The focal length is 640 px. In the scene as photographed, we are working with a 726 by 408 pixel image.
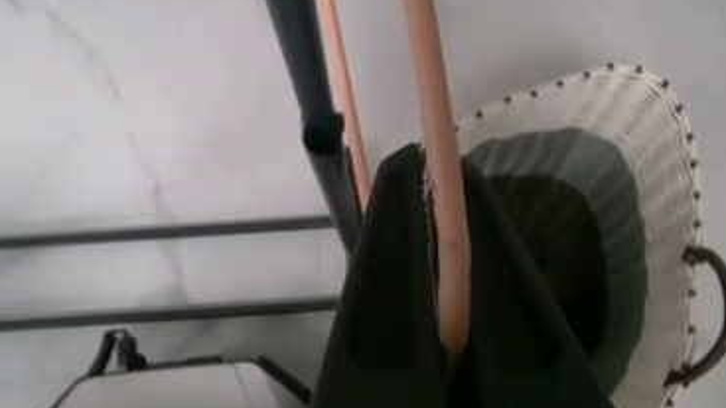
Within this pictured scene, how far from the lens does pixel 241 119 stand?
1.172 m

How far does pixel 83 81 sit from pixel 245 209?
1.301 ft

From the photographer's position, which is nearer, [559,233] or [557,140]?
[557,140]

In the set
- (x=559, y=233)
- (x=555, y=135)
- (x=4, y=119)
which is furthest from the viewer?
(x=4, y=119)

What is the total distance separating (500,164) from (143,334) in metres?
0.666

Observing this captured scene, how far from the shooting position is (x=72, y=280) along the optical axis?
1.118 m

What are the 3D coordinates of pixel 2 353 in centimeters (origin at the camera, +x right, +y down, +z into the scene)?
(-61.6, 25.6, 109.4)

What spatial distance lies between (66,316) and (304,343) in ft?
1.354

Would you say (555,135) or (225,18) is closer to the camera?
(555,135)

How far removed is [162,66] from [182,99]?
78 millimetres

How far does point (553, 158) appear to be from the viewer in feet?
3.027

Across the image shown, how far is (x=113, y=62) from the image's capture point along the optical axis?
3.913ft

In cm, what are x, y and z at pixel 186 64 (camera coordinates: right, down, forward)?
(-33.2, -26.4, 119.1)

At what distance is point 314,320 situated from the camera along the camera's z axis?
110.2 centimetres

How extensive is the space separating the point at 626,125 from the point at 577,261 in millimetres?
291

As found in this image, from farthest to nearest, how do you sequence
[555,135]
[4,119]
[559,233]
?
[4,119]
[559,233]
[555,135]

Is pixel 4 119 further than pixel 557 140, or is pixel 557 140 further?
pixel 4 119

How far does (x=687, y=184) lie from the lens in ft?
2.234

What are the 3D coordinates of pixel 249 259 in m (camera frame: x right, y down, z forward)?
(-0.199, 0.096, 1.123)

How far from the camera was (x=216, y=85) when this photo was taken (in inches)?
46.58

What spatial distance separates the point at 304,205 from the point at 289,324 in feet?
0.684

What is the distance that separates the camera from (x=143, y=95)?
1181 mm

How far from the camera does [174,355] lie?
1098 millimetres
